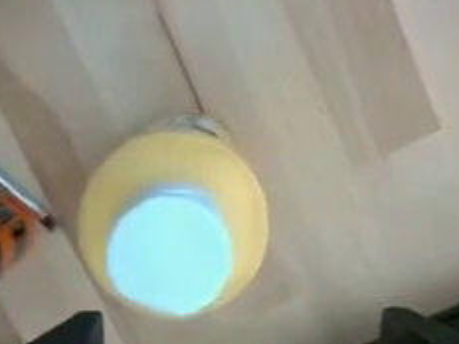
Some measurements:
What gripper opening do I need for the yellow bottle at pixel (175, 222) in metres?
About 0.048 meters.
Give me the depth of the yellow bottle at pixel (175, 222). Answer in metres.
About 0.136 meters.
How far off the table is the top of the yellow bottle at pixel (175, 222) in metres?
About 0.163 meters.
